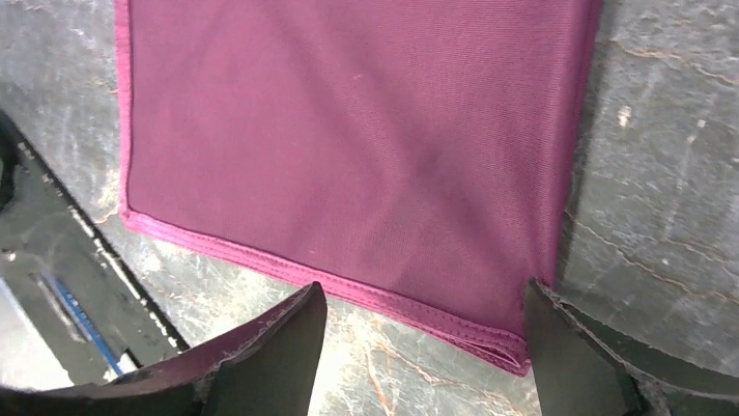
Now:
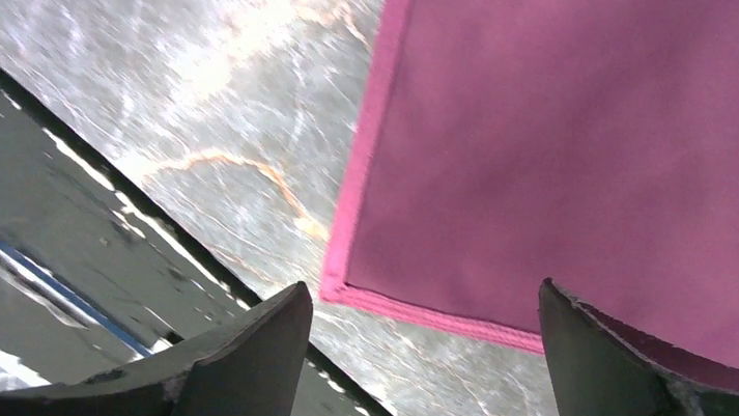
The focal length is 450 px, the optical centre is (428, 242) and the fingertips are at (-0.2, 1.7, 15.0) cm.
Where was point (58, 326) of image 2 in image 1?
[73, 339]
